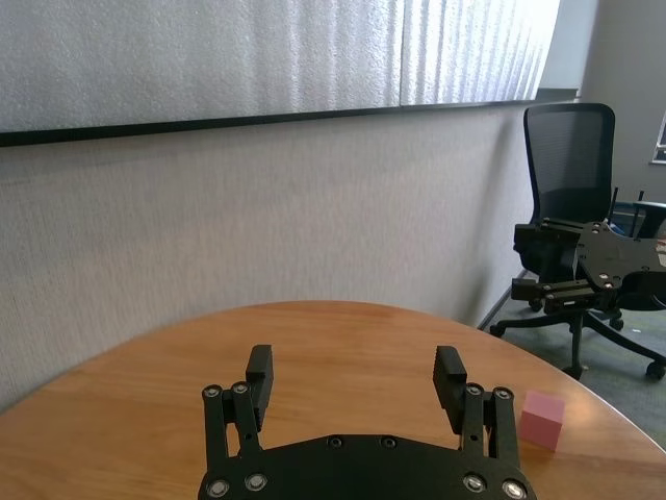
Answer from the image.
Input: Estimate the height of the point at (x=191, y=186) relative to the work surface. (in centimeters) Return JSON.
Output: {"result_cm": 16.7}
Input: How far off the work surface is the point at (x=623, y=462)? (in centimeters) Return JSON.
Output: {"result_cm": 0.0}
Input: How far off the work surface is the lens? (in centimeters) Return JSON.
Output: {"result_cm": 27.8}
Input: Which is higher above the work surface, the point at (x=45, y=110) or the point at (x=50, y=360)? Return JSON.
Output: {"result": "point at (x=45, y=110)"}
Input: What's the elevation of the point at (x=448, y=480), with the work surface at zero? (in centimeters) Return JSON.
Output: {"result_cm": 19.2}
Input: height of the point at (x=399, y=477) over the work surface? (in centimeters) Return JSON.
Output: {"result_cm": 19.2}
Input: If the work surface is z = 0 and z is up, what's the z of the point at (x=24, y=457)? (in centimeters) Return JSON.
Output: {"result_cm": 0.0}
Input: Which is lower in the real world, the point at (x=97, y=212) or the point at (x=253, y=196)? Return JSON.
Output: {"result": "point at (x=253, y=196)"}
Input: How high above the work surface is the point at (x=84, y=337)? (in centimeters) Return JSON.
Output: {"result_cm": 2.8}
